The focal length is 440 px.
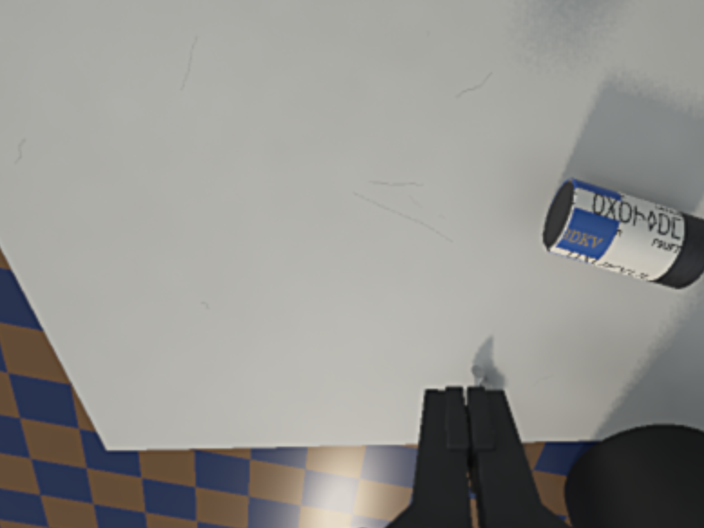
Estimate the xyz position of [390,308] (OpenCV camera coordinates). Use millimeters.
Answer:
(18, 20, 183)

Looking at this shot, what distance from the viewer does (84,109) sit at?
178 millimetres

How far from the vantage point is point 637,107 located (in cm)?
13.4

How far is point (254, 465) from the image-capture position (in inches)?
9.41

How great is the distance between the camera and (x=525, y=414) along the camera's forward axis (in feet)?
0.621

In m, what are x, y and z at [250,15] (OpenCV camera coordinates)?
(-0.029, -0.078, 0.153)

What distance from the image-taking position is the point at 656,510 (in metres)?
0.144

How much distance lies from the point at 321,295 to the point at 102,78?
4.10 inches

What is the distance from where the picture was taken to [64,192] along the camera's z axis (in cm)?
19.3

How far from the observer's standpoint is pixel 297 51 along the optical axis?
0.154 m

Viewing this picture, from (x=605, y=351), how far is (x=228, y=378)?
0.171 metres

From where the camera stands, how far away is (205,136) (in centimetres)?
17.2
